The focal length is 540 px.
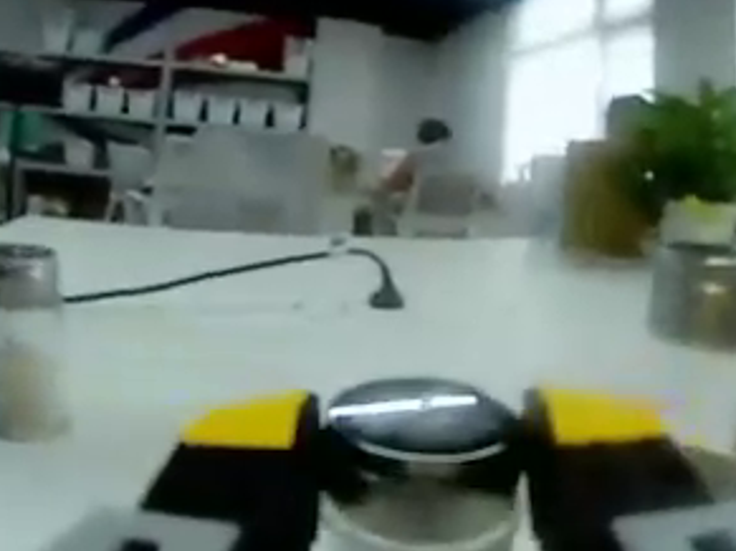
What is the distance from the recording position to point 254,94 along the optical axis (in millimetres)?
4770

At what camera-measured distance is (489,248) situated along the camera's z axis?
3.718ft

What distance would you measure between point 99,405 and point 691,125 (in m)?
0.95

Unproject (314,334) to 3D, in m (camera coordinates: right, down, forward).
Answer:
(-0.046, 0.052, 0.457)

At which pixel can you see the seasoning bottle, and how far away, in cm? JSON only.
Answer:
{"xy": [418, 534], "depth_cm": 9.9}

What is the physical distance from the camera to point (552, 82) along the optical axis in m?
3.62

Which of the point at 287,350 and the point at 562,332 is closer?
the point at 287,350

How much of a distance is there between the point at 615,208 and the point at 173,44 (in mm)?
4674

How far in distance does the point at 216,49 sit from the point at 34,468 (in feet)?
16.79

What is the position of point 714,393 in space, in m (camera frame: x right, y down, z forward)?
(0.094, 0.038, 0.124)

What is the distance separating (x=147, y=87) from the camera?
4.47 meters

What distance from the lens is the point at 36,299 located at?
0.21m

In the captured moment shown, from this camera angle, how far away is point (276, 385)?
0.34 meters

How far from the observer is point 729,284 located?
121mm

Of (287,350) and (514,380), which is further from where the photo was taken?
(287,350)

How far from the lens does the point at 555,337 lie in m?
0.47

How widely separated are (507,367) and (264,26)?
5128mm

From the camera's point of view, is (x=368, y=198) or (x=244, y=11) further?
(x=244, y=11)
